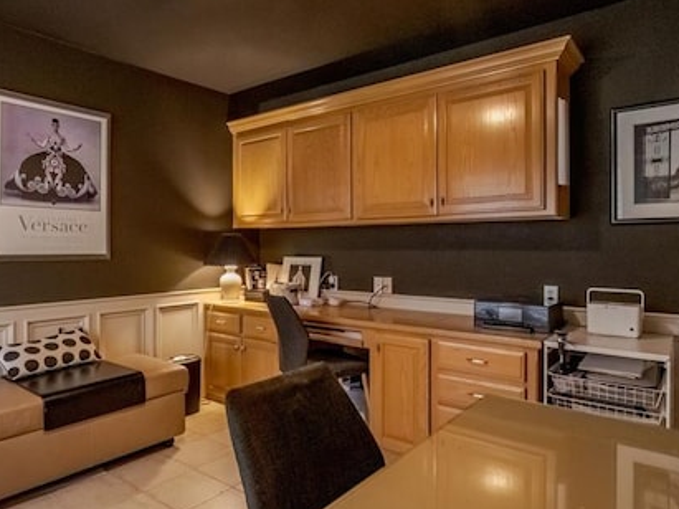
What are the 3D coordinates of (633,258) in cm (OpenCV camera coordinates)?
(154, 3, 271)

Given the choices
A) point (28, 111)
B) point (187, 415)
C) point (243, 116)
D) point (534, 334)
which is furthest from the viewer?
point (243, 116)

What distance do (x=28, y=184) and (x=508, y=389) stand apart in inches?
119

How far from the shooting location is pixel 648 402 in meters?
2.14

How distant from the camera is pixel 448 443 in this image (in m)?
1.16

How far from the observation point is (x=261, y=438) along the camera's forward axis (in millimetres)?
1054

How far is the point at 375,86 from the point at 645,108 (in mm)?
1485

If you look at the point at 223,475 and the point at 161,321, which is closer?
the point at 223,475

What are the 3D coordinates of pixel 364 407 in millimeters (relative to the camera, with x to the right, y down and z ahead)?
(151, 979, 3114)

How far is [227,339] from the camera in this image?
376 cm

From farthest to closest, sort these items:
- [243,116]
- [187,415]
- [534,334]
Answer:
1. [243,116]
2. [187,415]
3. [534,334]

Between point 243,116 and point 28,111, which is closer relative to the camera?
point 28,111

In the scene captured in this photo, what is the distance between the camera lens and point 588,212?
9.31 ft

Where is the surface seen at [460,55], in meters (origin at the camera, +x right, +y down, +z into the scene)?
(0.77, -1.28, 3.29)

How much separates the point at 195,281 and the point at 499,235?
2378mm

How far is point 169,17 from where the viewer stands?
2830mm

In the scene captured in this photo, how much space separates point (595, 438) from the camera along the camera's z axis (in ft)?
3.92

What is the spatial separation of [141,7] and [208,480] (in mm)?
2657

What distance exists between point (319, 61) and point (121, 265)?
2.03 m

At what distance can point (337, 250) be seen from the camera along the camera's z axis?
12.6ft

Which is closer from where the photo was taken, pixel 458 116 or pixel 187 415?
pixel 458 116

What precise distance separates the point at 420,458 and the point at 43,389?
2271mm

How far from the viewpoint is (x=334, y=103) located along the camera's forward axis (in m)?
3.44
